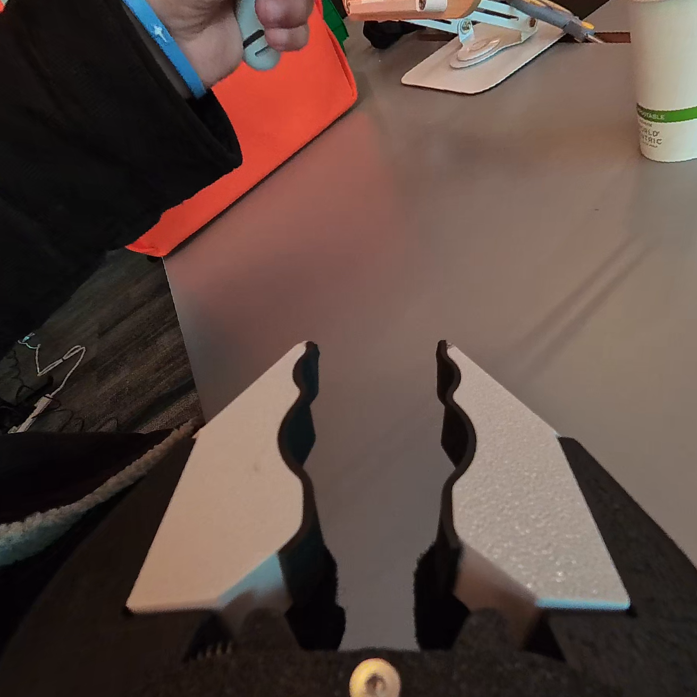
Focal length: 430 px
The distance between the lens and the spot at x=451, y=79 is 62.4 centimeters.
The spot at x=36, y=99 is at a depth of 25.5 centimeters.
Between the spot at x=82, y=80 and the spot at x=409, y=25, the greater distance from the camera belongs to the spot at x=409, y=25.
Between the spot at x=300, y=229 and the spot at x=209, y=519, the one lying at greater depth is the spot at x=300, y=229.
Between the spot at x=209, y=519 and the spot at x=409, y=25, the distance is 101.1 centimeters.
